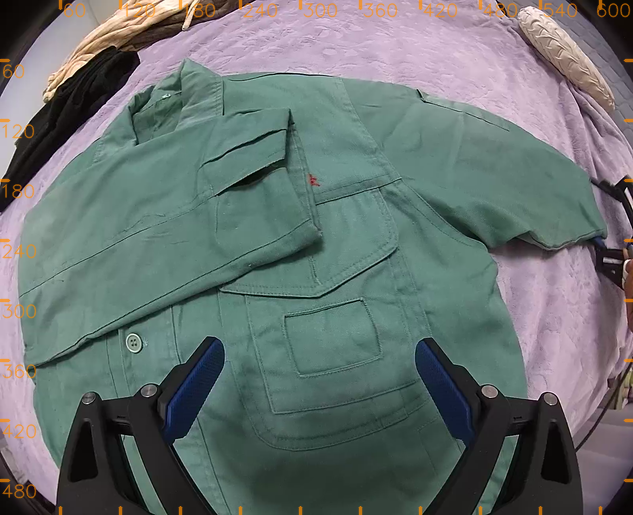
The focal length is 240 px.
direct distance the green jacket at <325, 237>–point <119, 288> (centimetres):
15.6
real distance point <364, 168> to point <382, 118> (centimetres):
5.9
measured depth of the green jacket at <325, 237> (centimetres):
15.4
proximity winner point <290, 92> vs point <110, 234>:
point <110, 234>
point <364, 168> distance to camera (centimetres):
16.3
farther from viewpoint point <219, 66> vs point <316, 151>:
point <219, 66>
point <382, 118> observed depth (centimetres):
17.3
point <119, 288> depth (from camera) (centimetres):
14.0
